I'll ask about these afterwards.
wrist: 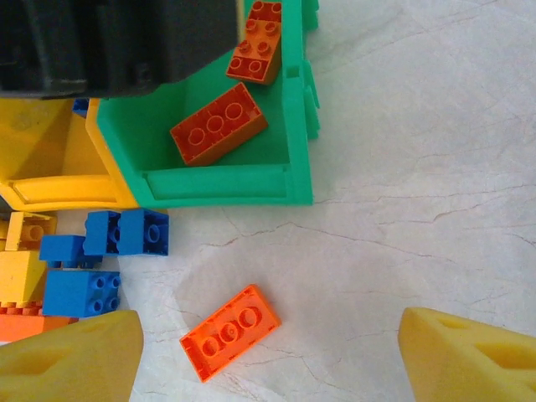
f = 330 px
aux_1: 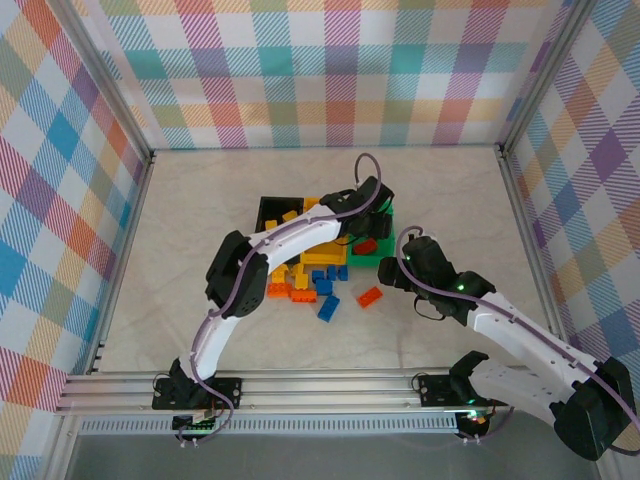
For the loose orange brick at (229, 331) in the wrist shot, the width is 3.1 cm.
